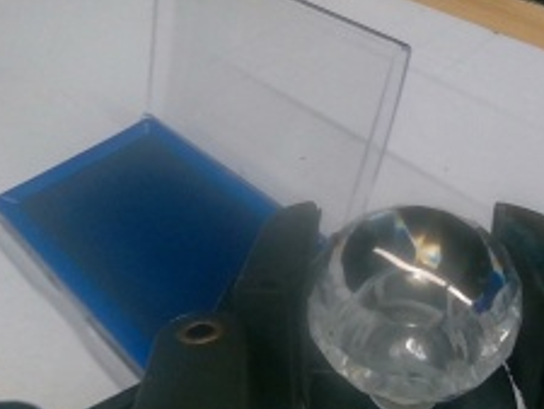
Could you figure out which of point (322,381) and point (22,107) is farther away?
=> Point (22,107).
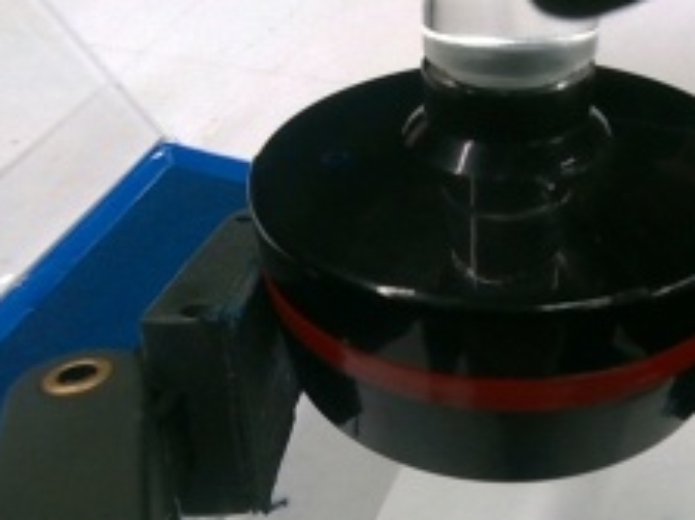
Could you figure out which of point (73,263) and point (412,26) is farther away?
=> Point (412,26).
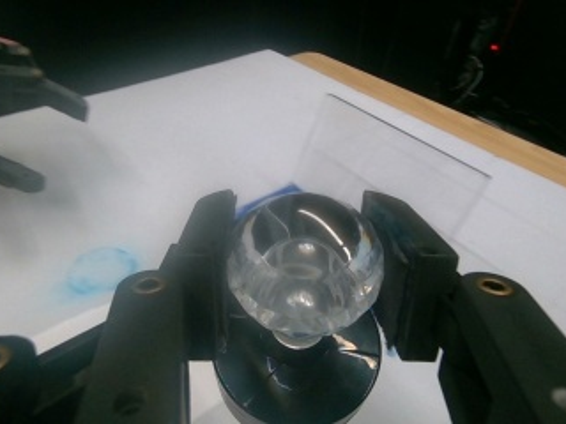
Could you figure out which of point (287,165) and point (257,18) is farther away?
=> Point (257,18).
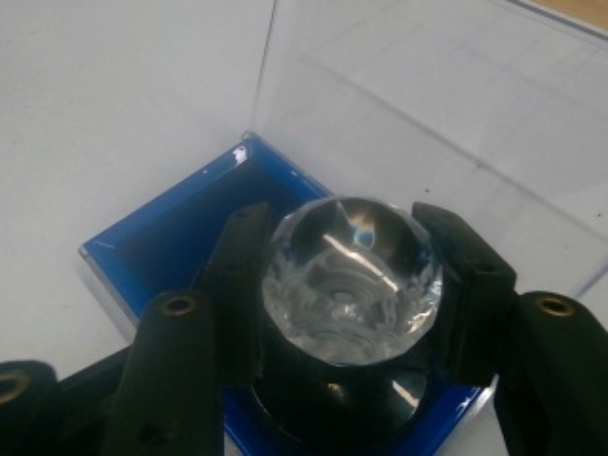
Could you figure out which of point (270,67) and point (23,189) is farther away?
=> Point (270,67).
